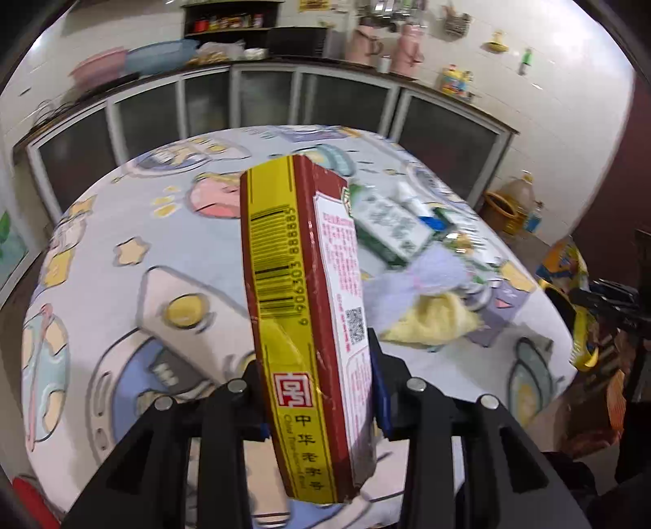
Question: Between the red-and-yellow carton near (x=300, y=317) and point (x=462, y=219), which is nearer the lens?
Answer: the red-and-yellow carton near (x=300, y=317)

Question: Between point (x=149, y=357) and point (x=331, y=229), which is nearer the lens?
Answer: point (x=331, y=229)

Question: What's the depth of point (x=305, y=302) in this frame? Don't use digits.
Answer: seven centimetres

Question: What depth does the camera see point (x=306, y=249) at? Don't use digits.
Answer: seven centimetres

